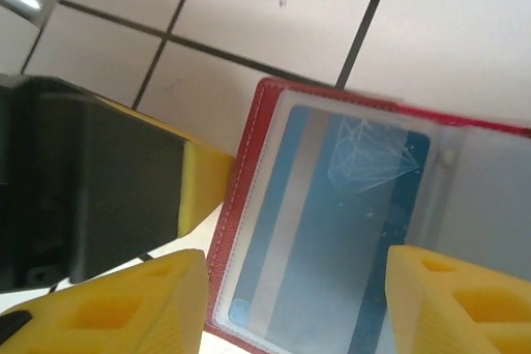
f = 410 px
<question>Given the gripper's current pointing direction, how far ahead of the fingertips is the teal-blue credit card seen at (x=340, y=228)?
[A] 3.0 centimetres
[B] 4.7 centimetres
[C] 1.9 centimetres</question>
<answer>B</answer>
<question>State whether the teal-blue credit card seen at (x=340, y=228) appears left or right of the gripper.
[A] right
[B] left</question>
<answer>A</answer>
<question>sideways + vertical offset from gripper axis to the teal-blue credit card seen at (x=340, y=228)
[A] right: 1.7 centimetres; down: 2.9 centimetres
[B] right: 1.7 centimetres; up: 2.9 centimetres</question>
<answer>A</answer>
